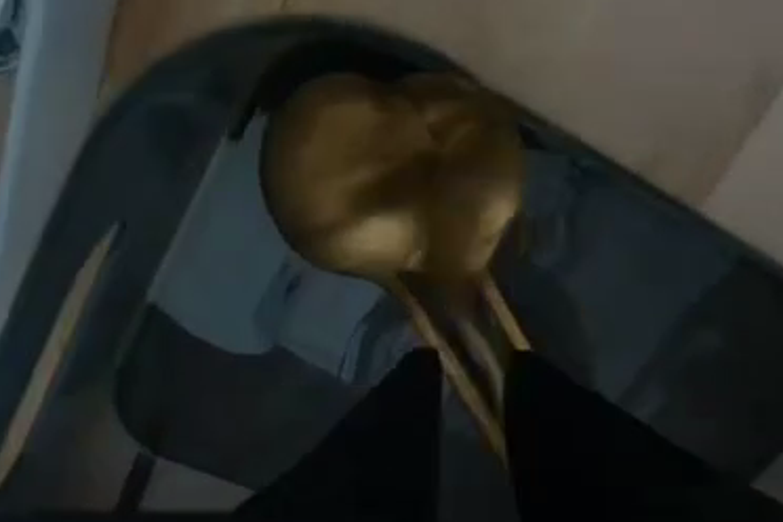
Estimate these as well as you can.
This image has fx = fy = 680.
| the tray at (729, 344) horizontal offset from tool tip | 7.3 cm to the right |
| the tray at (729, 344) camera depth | 18.1 cm |
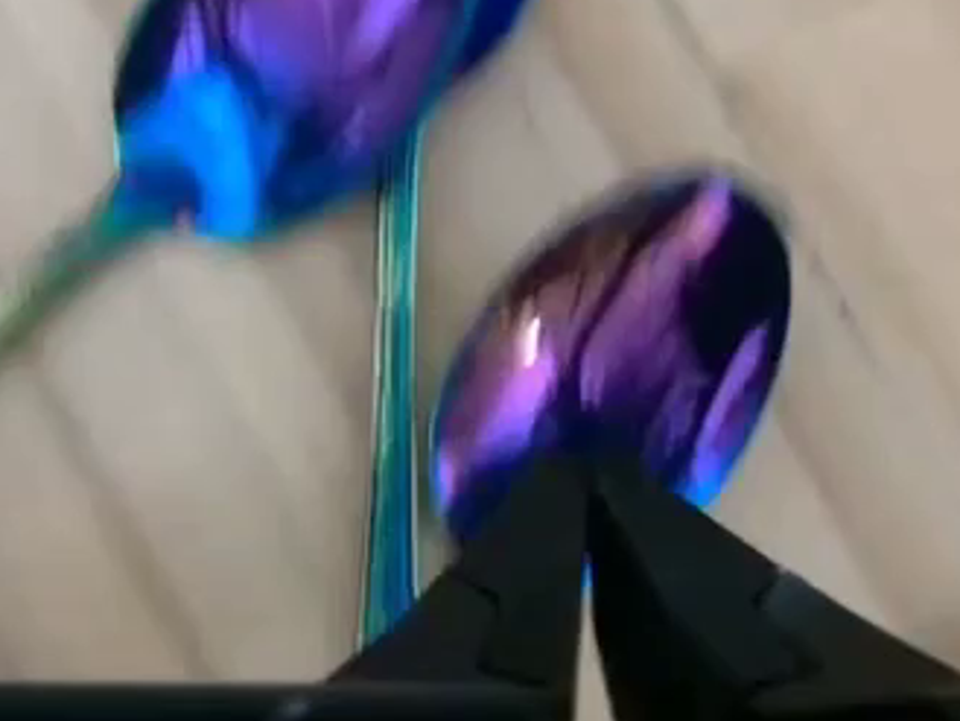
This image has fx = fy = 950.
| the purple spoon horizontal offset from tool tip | 0.6 cm to the right |
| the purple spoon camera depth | 12.5 cm |
